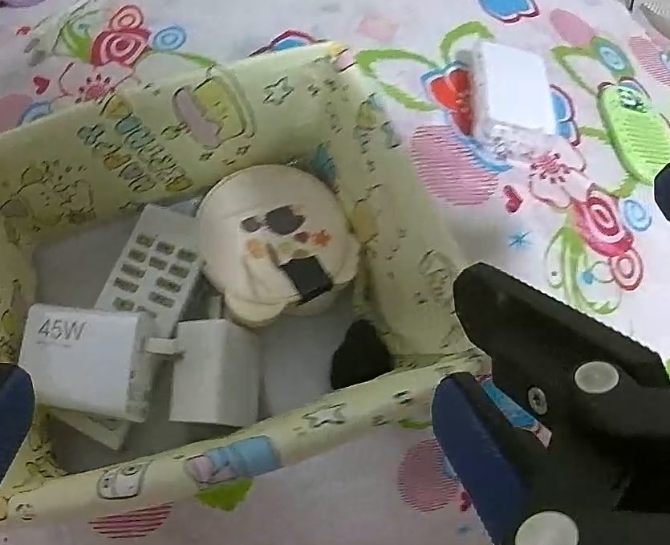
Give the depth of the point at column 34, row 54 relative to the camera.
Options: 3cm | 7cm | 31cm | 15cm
31cm
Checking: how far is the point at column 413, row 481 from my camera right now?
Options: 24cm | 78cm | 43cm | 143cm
24cm
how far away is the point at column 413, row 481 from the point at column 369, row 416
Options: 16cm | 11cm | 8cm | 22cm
11cm
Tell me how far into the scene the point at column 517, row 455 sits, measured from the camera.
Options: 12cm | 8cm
8cm
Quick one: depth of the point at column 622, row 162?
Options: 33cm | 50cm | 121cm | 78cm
33cm
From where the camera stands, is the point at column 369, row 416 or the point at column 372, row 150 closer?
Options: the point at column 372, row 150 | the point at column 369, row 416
the point at column 369, row 416
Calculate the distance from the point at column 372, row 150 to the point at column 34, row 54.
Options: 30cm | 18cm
30cm
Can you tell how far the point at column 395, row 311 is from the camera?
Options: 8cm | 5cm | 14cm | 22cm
22cm
